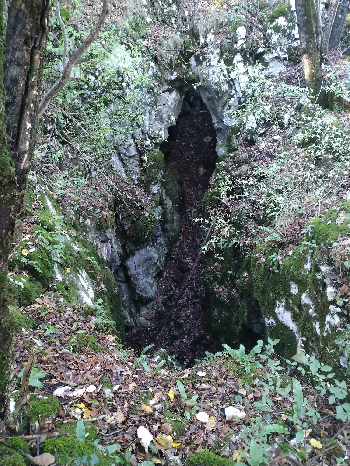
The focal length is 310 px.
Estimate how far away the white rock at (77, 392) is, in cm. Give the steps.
Edges: (69, 394), (84, 392)
Real span ≈ 9.9 cm
Span in pixels = sqrt((84 - 69)^2 + (394 - 392)^2) = 15 px
Distance from the camera = focal length * real span / span in pixels = 310 * 9.9 / 15 = 204.6 cm
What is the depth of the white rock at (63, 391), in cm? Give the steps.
Edges: (52, 393), (71, 388)
Real span ≈ 12.5 cm
Span in pixels = sqrt((71 - 52)^2 + (393 - 388)^2) = 20 px
Distance from the camera = focal length * real span / span in pixels = 310 * 12.5 / 20 = 193.8 cm
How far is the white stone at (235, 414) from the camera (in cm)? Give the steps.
Edges: (224, 413), (245, 413)
Real span ≈ 12.7 cm
Span in pixels = 245 - 224 = 21 px
Distance from the camera = focal length * real span / span in pixels = 310 * 12.7 / 21 = 187.5 cm
